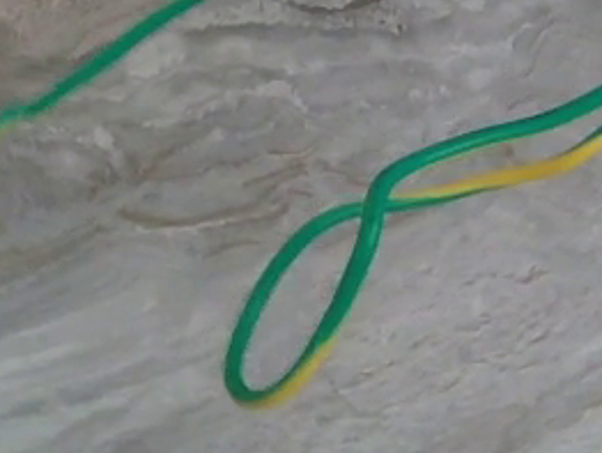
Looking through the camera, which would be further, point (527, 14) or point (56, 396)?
point (527, 14)

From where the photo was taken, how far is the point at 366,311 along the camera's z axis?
0.287m

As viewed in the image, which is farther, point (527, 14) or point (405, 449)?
point (527, 14)

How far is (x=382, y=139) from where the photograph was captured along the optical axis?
0.317 metres

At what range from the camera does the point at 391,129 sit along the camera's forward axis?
12.54 inches

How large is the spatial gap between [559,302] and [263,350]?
0.100 meters

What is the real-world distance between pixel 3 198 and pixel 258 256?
78 millimetres

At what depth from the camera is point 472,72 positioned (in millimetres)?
336

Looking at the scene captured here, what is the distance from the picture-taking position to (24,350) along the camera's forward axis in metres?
0.269

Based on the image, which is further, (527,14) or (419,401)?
(527,14)

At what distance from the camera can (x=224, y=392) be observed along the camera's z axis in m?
0.271

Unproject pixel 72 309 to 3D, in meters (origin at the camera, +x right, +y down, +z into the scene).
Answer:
(-0.065, 0.024, 0.276)

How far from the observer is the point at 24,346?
0.269 meters

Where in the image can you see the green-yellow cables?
(449, 169)

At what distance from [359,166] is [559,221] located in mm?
74

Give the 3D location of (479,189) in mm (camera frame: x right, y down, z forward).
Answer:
(62, -13, 310)

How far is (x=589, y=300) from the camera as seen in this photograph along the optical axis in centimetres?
30.0

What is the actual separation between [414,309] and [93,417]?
10.1 centimetres
